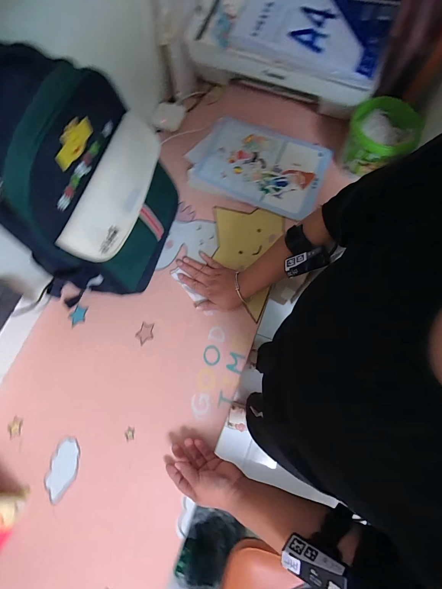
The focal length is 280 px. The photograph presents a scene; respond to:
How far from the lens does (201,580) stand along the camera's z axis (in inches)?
37.02

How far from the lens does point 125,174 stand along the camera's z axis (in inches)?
18.47

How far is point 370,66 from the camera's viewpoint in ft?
1.759

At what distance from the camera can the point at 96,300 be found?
596 millimetres

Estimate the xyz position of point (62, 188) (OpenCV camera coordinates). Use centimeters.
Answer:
(-21.4, -14.3, 38.2)

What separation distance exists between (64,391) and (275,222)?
567mm

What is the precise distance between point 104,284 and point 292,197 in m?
0.456

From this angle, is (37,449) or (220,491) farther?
(37,449)

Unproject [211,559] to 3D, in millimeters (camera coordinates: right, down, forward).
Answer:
(-33, 944, 1010)

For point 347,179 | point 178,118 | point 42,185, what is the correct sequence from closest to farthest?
1. point 42,185
2. point 347,179
3. point 178,118

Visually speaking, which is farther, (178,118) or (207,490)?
(178,118)

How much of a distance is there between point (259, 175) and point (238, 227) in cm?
13.6

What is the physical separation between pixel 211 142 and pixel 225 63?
15.2 centimetres

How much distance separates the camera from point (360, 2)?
57.0 cm

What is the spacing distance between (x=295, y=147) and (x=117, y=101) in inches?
16.93

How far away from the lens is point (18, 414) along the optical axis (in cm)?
53.8

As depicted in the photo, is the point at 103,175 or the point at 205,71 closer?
the point at 103,175

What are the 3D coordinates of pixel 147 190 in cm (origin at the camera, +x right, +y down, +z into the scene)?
(-12.9, -18.2, 49.9)

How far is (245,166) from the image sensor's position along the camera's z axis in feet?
2.220

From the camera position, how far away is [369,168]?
615mm

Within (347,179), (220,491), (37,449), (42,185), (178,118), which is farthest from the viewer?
(178,118)

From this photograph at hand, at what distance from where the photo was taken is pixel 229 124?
0.695 meters

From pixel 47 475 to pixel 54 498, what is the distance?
41mm
